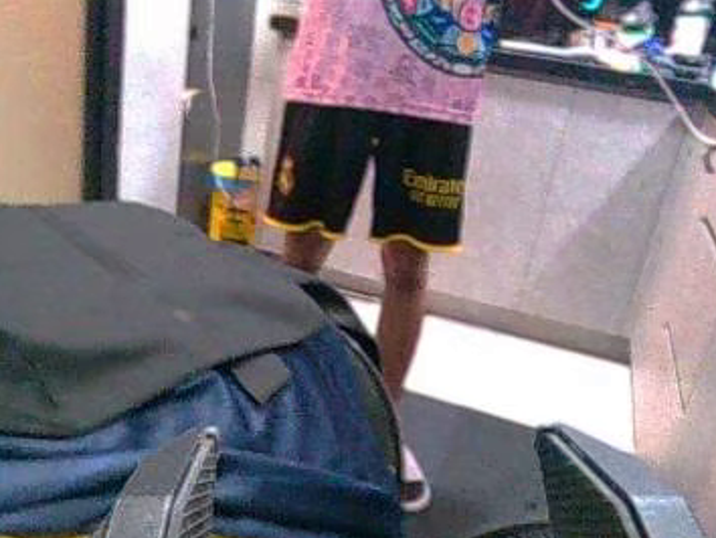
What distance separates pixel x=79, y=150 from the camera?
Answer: About 114cm.
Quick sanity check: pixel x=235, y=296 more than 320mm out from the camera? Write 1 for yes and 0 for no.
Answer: 1
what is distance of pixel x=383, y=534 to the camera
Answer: Roughly 39cm.
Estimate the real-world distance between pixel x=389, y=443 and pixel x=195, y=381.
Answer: About 15cm.
